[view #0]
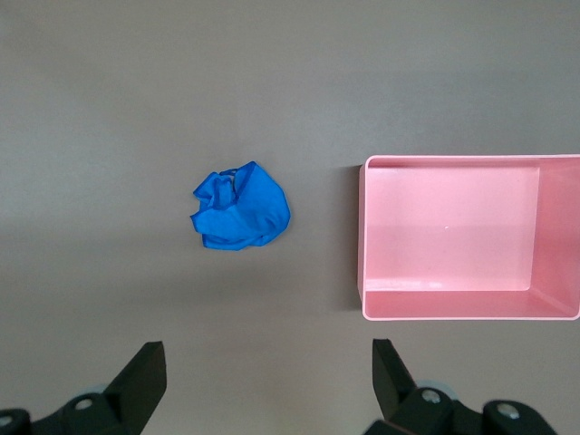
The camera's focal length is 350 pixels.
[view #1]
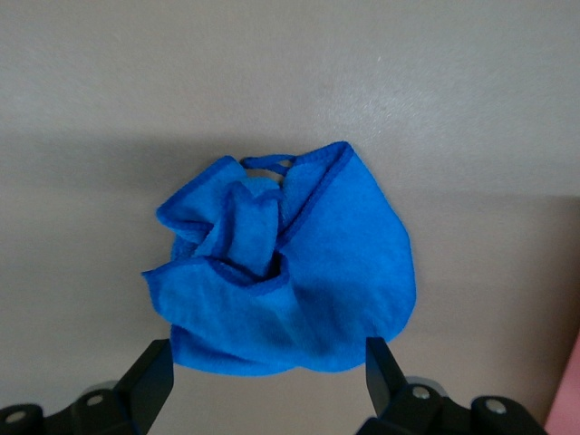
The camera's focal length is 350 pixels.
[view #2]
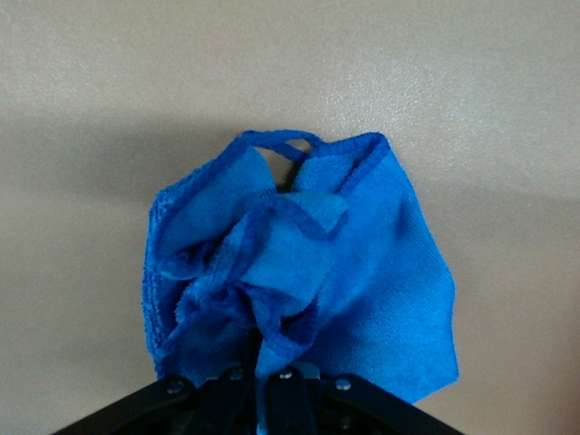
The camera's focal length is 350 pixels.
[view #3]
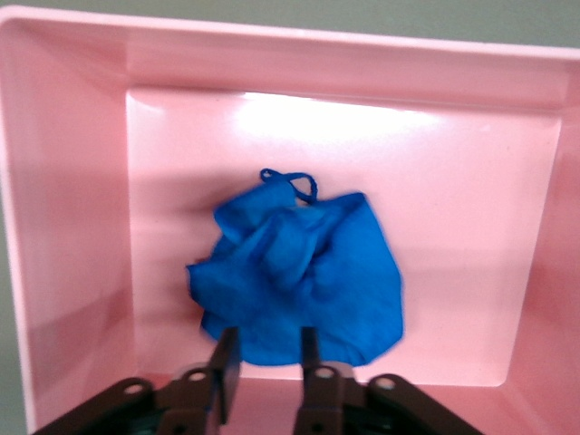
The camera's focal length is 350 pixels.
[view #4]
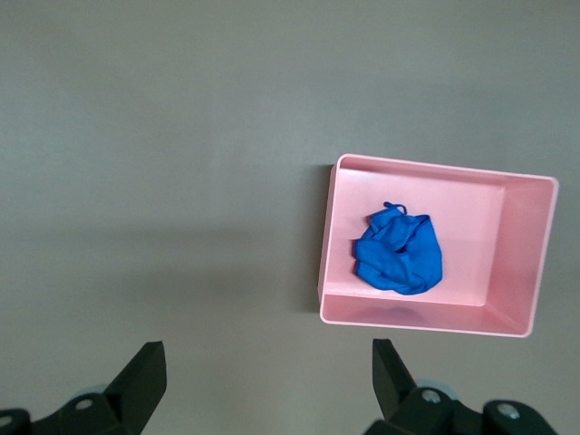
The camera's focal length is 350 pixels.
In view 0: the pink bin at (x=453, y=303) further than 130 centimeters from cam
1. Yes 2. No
2
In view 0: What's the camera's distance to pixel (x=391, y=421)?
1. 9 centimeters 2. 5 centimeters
1
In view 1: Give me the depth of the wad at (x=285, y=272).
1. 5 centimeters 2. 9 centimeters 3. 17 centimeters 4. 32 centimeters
3
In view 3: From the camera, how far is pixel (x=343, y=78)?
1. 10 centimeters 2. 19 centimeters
2
